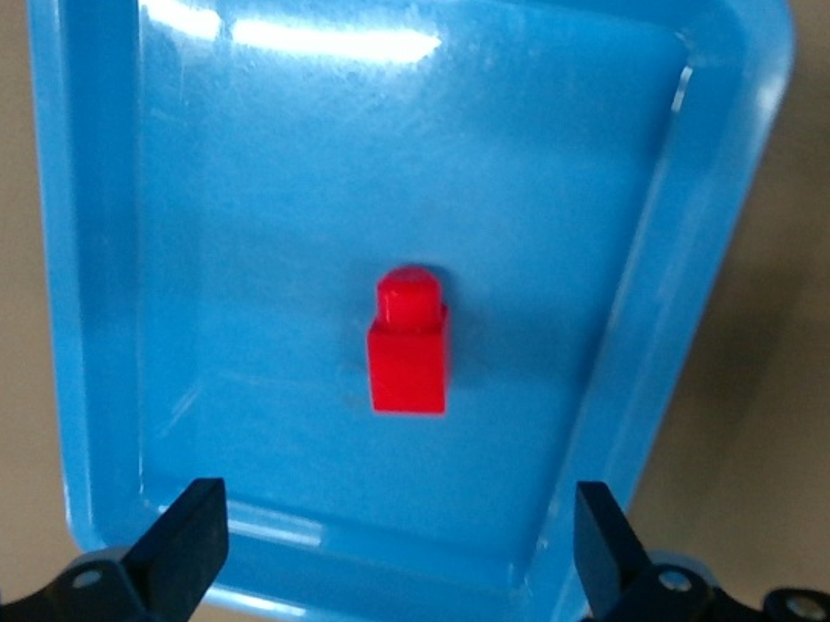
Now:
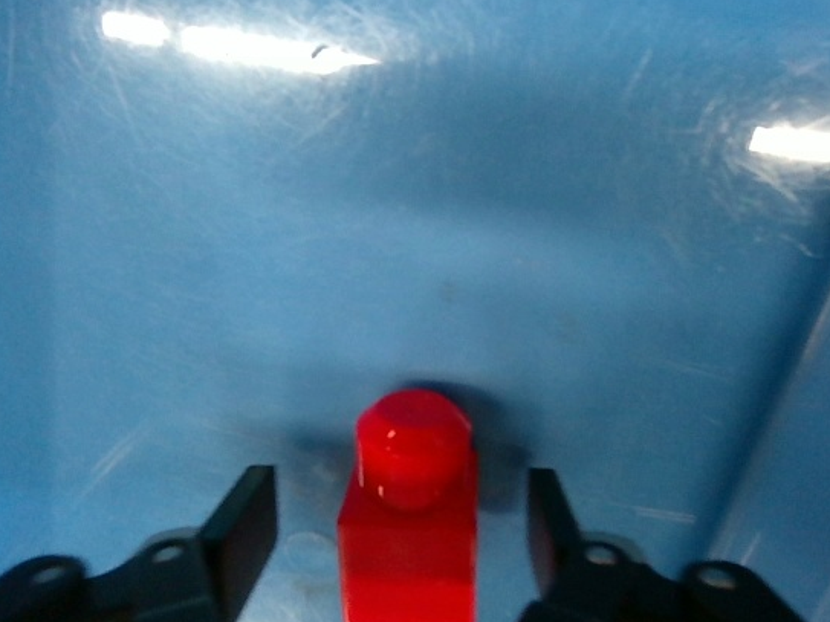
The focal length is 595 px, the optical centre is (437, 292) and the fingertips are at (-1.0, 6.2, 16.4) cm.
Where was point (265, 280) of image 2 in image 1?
[323, 205]
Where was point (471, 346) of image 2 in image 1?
[442, 241]
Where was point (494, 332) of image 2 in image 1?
[455, 232]
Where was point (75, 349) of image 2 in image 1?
[214, 249]
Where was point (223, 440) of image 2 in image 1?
[299, 304]
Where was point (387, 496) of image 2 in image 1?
[393, 323]
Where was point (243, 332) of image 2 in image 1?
[311, 236]
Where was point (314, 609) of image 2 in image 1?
[352, 411]
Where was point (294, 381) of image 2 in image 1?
[340, 266]
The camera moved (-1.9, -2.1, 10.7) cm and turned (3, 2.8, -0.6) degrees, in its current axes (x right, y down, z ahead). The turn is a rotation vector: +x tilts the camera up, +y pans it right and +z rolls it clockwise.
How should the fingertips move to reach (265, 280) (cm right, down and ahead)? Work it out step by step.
Same point in image 1: (323, 205)
Lens distortion: small
Without the rotation = (323, 205) rotated by (-3, -2.8, 0.6) degrees = (294, 235)
Parallax in y = 235 − 280 = -45 px
Pixels from centre = 235 − 292 = -57 px
Depth = (focal length × move down − pixels from centre × move ahead) / parallax = (595 × (-2.1) − (-57) × 10.7) / (-45) = (-1249.5 − (-609.9)) / (-45) = -639.6 / (-45) = 14.2 cm
Right of the camera = (x − centre x) × depth / focal length = (265 − 437) × 14.2 / 595 = -4.1 cm
Down from the camera = (y − centre y) × depth / focal length = (280 − 292) × 14.2 / 595 = -0.3 cm
Offset = (right, down, depth) − fingertips = (-4.1, -0.3, 14.2) − (-1.0, 6.2, 16.4) = (-3.1, -6.5, -2.2) cm
Between the fingers? no
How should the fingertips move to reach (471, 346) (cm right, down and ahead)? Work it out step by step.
Same point in image 1: (442, 241)
Lens distortion: small
Without the rotation = (442, 241) rotated by (-3, -2.8, 0.6) degrees = (413, 272)
Parallax in y = 272 − 346 = -74 px
Pixels from centre = 272 − 292 = -20 px
Depth = (focal length × move down − pixels from centre × move ahead) / parallax = (595 × (-2.1) − (-20) × 10.7) / (-74) = (-1249.5 − (-214)) / (-74) = -1035.5 / (-74) = 14.0 cm
Right of the camera = (x − centre x) × depth / focal length = (471 − 437) × 14.0 / 595 = 0.8 cm
Down from the camera = (y − centre y) × depth / focal length = (346 − 292) × 14.0 / 595 = 1.3 cm
Offset = (right, down, depth) − fingertips = (0.8, 1.3, 14.0) − (-1.0, 6.2, 16.4) = (1.8, -4.9, -2.4) cm
Between the fingers? no
